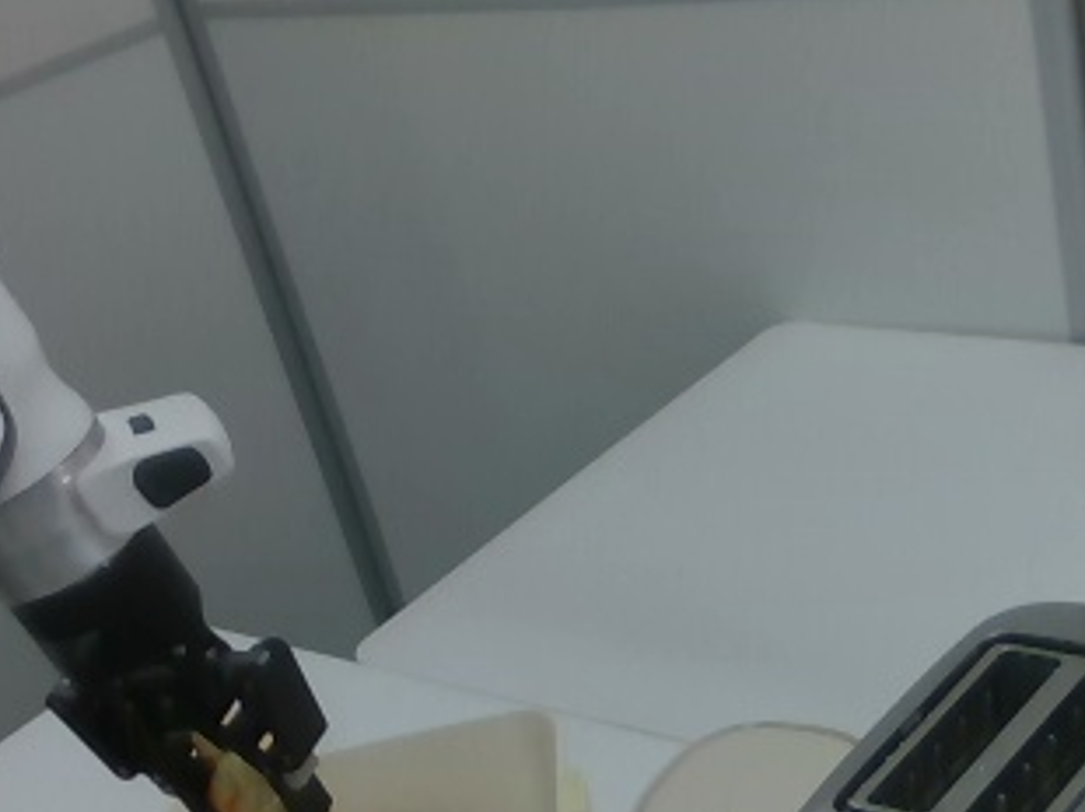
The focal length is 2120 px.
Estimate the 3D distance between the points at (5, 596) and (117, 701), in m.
0.088
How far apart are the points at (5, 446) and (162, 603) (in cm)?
12.5
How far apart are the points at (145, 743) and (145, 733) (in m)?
0.008
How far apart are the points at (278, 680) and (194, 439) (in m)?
0.119
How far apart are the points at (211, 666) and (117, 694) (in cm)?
6.4
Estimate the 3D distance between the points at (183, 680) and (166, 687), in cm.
1.0
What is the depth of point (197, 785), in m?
1.072
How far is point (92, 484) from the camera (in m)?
0.926
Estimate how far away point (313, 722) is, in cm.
101.7
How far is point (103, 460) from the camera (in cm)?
92.9
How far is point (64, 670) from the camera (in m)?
0.979
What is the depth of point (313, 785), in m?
1.040
